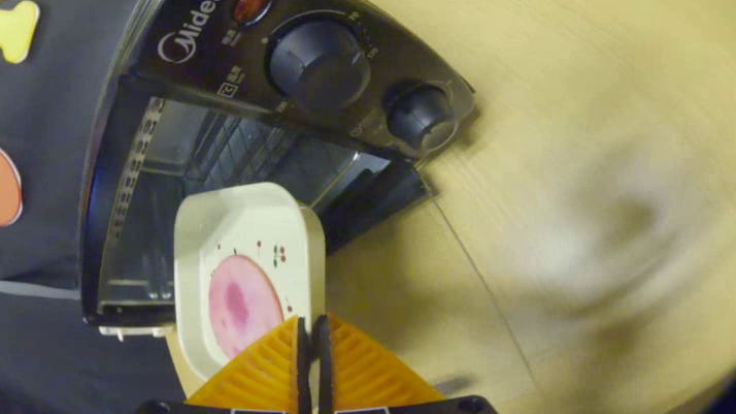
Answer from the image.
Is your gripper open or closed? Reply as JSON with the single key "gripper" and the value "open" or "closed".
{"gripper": "closed"}
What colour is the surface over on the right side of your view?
Yellowish tan
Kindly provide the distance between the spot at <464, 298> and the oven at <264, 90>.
17.3 centimeters
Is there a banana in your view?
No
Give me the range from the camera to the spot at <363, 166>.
21.0 centimeters
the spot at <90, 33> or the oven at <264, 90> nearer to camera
the oven at <264, 90>
